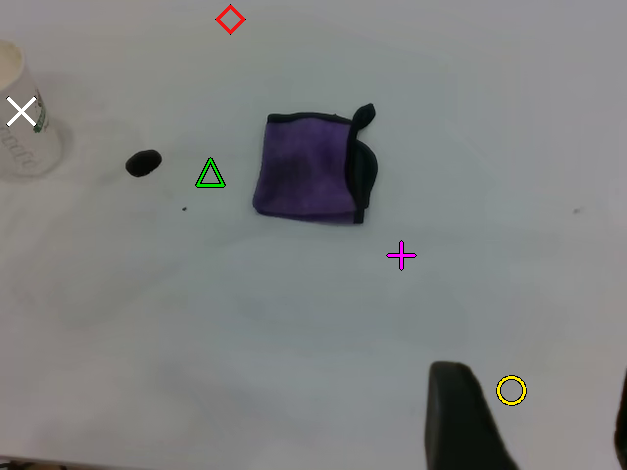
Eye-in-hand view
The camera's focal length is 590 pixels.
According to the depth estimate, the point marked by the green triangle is 603 millimeters from the camera.
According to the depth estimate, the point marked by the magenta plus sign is 537 millimeters from the camera.
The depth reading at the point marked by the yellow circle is 466 millimeters.
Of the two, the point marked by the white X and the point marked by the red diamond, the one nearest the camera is the point marked by the white X.
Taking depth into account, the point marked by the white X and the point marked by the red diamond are 288 millimeters apart.
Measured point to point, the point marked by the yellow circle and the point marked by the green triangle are 346 millimeters apart.
